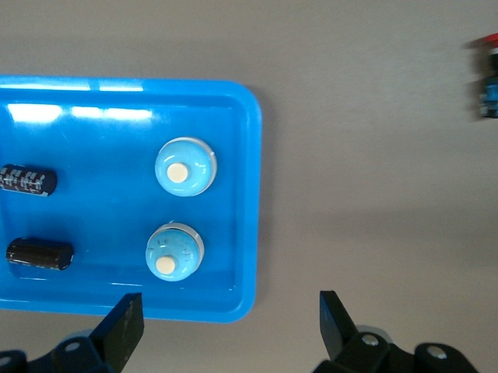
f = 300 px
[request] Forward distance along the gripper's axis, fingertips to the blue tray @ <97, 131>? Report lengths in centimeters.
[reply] Around 18.0cm to go.
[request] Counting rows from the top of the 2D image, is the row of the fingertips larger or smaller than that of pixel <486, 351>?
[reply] The row number is smaller for the fingertips.
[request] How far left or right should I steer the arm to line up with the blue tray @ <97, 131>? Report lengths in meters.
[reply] Probably 0.156m left.
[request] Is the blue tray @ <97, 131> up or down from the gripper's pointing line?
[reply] Move up.
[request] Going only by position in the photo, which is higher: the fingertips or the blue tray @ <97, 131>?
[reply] The blue tray @ <97, 131> is higher in the photo.
